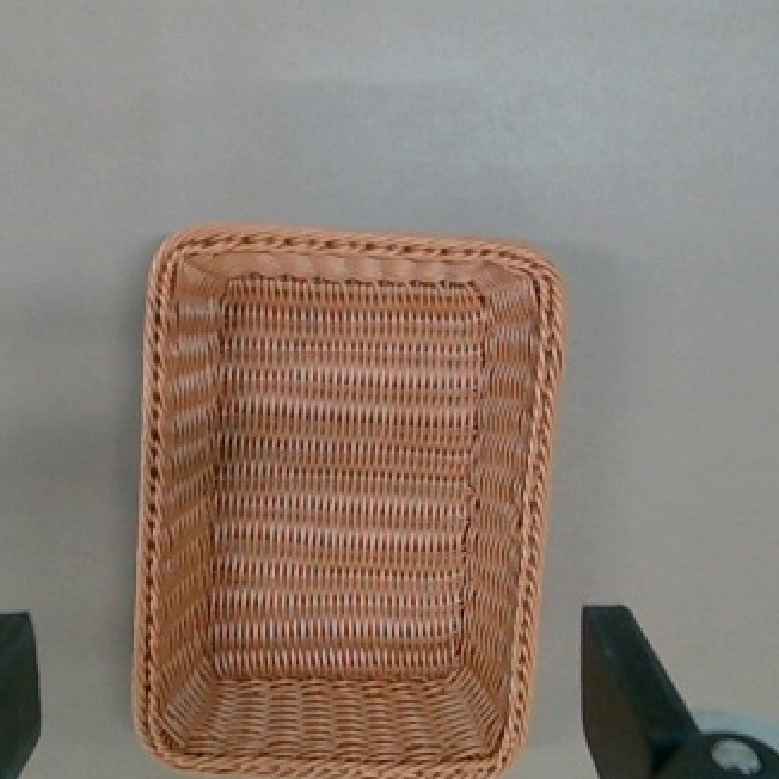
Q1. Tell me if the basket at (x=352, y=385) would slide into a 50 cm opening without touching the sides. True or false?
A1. true

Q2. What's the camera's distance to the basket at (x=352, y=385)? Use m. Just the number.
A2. 0.593

